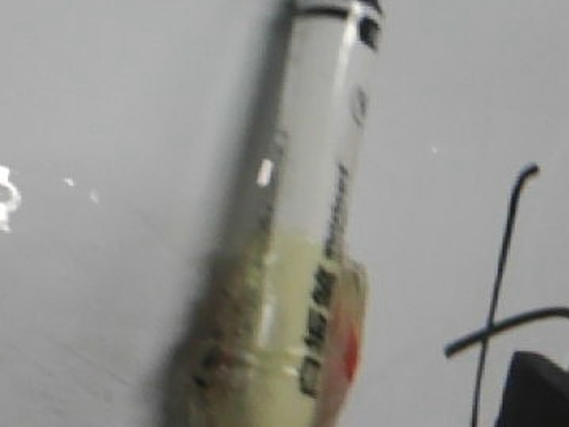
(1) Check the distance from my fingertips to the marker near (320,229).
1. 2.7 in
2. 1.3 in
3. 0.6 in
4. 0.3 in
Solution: 2. 1.3 in
